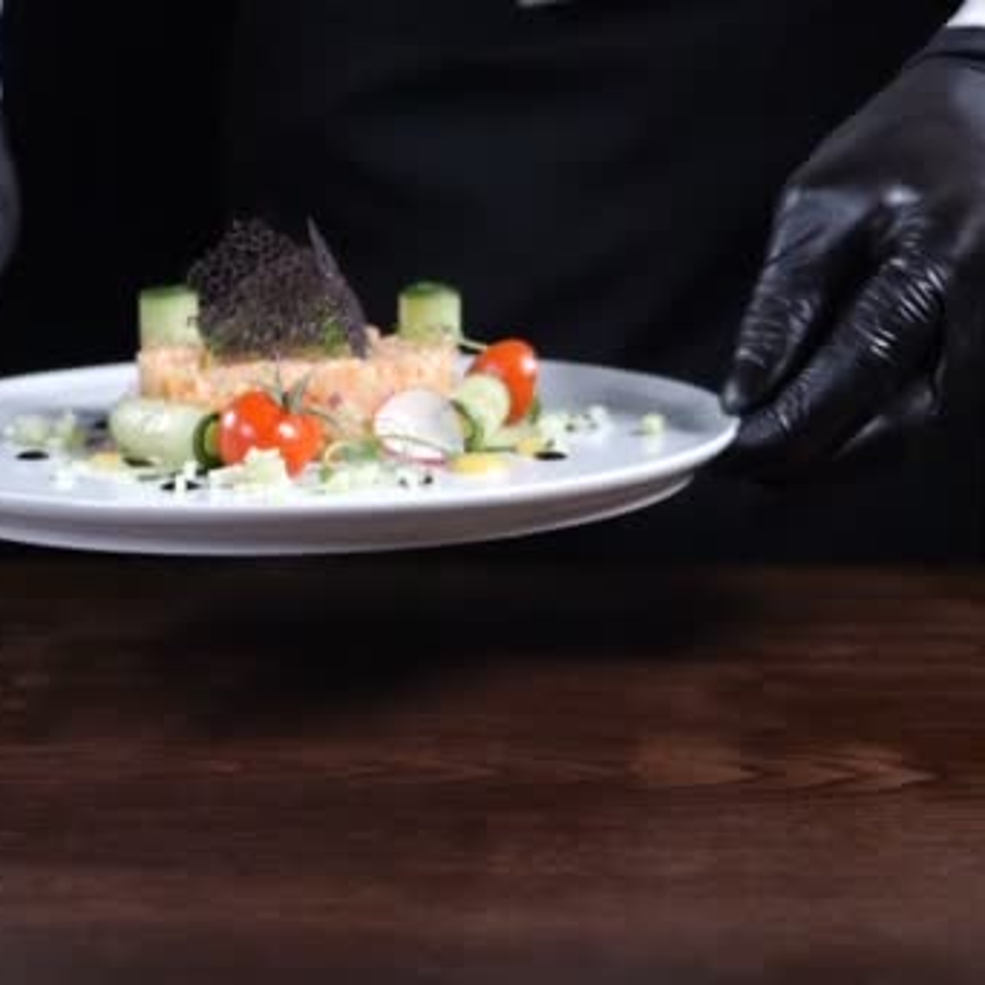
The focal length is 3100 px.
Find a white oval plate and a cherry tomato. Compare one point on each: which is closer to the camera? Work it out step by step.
White oval plate: at (234, 525), depth ≈ 89.8 cm
Cherry tomato: at (269, 430), depth ≈ 103.0 cm
Compare the depths: 89.8 < 103.0
Closer to the camera: white oval plate
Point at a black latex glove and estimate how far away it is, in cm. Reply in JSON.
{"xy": [908, 260], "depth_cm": 98.2}
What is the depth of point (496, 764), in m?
0.889
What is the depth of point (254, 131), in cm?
133.2
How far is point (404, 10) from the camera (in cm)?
124.5
